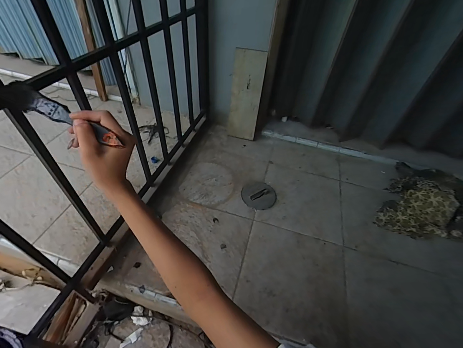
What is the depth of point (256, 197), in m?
0.838
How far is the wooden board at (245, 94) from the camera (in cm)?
96.7
